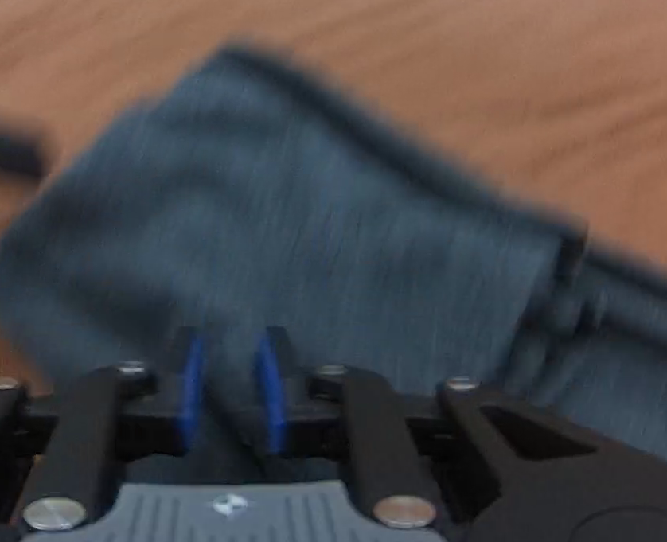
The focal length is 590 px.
How far is the surface at (657, 118) from me, looking through this camera?

26.1 centimeters.

i need the depth for the surface at (666, 43)

28.9 centimeters.

Which is more close to camera, the surface at (561, 371) or the surface at (577, 172)?

The surface at (561, 371).

Figure out whether the surface at (290, 384) or the surface at (522, 88) is nearer the camera.

The surface at (290, 384).

how far apart the surface at (454, 11) and the surface at (577, 172)

14.7 centimeters.

What depth does the camera see the surface at (454, 11) at?

33.9 centimeters.

